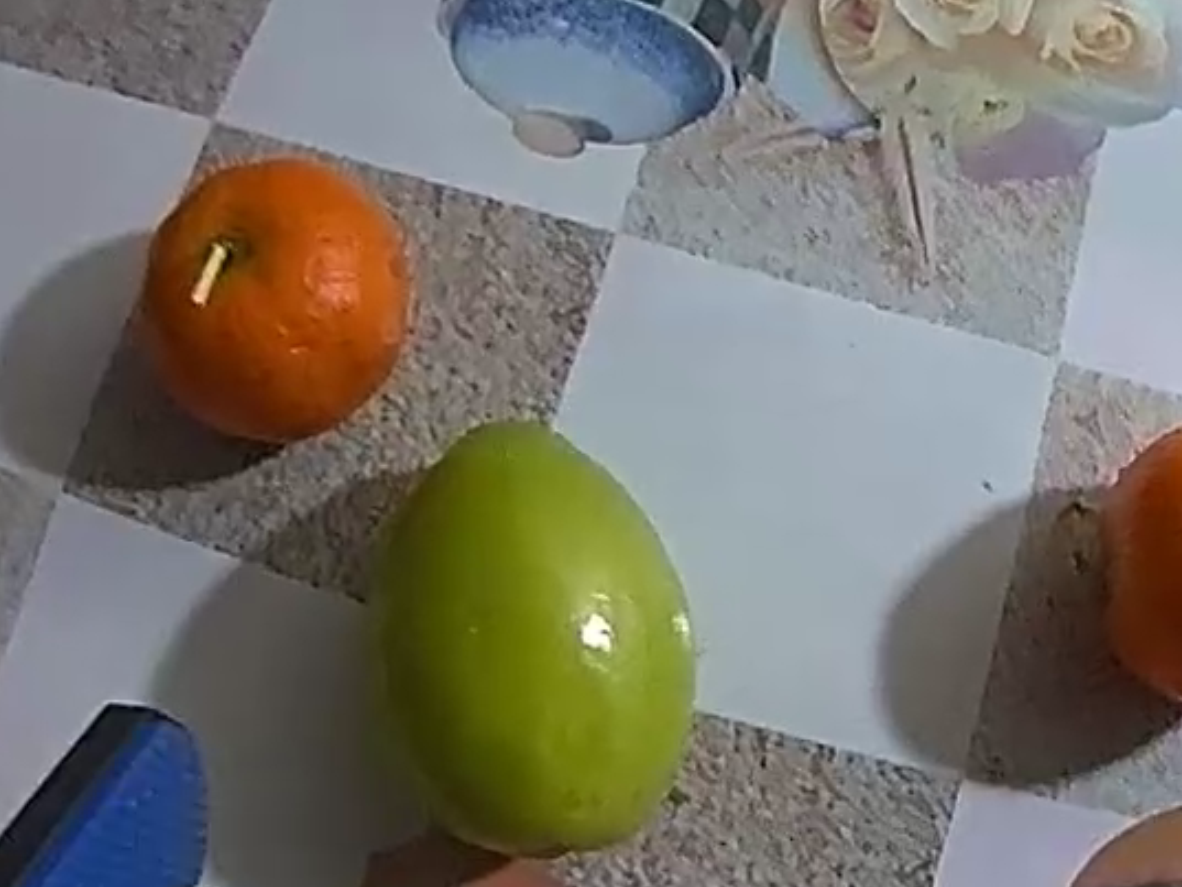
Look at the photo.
> What length does the green fruit at pixel (529, 604) have? No need to be exact.
51mm
> Ignore everything else; how wide is the green fruit at pixel (529, 604)? No need to be exact.
35mm
> what's the real distance the small orange at pixel (271, 315) to the green fruit at pixel (529, 604)
No need to be exact.
49mm
